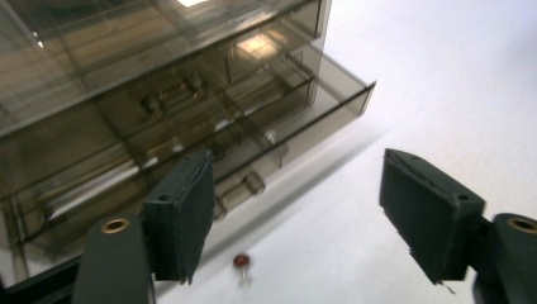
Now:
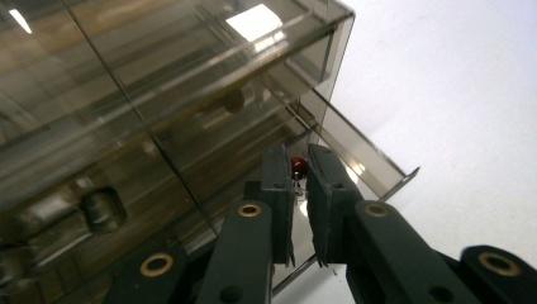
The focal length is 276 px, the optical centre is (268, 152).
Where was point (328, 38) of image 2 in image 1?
[317, 6]
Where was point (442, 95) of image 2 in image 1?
[410, 70]
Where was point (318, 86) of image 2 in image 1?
[312, 42]
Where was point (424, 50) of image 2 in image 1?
[397, 41]
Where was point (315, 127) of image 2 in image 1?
[314, 77]
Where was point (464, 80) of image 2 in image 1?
[427, 60]
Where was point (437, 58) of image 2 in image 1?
[407, 46]
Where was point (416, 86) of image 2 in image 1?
[390, 65]
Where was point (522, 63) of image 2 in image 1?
[471, 49]
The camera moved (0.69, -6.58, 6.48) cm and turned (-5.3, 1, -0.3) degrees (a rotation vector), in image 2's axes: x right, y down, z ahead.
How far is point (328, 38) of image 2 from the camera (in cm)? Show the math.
Match in image 1: (317, 6)
Lens distortion: small
Without the rotation = (317, 6) rotated by (5.3, -1, 0.3) degrees = (316, -28)
Disparity in y = -28 - 38 = -66 px
Pixels from centre = -28 - 152 = -180 px
Depth = (focal length * move down - pixels from centre * move ahead) / disparity = (276 * (-6.58) - (-180) * 6.48) / (-66) = (-1816.08 - (-1166.4)) / (-66) = -649.68 / (-66) = 9.8 cm
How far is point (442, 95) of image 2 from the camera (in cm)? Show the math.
Match in image 1: (410, 70)
Lens distortion: small
Without the rotation = (410, 70) rotated by (5.3, -1, 0.3) degrees = (409, 43)
Disparity in y = 43 - 95 = -52 px
Pixels from centre = 43 - 152 = -109 px
Depth = (focal length * move down - pixels from centre * move ahead) / disparity = (276 * (-6.58) - (-109) * 6.48) / (-52) = (-1816.08 - (-706.32)) / (-52) = -1109.76 / (-52) = 21.3 cm
